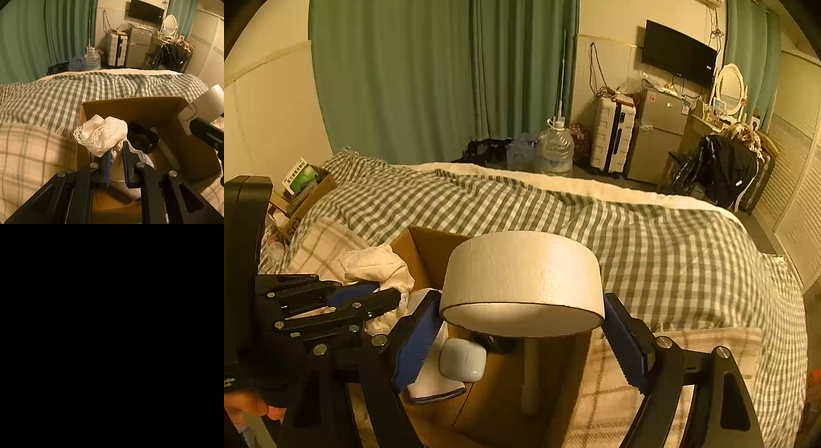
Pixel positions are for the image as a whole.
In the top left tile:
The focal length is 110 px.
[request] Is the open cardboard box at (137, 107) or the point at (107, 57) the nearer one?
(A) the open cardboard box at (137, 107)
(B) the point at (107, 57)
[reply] A
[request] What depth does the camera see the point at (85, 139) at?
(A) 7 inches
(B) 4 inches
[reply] B
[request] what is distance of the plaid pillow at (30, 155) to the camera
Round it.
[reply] 5 inches.
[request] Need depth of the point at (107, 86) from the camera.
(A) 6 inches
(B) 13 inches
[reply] B
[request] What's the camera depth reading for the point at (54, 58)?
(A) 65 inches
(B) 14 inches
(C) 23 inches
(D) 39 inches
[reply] A
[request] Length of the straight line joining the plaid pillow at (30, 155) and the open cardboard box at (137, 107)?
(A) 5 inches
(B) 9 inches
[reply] B
